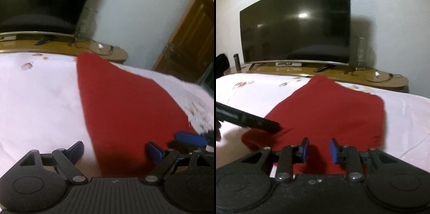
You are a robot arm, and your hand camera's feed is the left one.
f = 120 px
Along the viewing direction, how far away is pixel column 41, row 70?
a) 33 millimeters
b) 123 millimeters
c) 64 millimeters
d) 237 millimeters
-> d) 237 millimeters
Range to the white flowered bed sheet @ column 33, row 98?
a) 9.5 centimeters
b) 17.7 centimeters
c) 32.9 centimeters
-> b) 17.7 centimeters
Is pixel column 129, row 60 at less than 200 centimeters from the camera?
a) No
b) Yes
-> b) Yes
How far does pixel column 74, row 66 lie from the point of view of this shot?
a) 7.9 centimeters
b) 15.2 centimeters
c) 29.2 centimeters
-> c) 29.2 centimeters
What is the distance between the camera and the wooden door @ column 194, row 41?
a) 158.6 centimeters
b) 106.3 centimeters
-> b) 106.3 centimeters
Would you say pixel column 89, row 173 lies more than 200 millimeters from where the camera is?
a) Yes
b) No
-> b) No
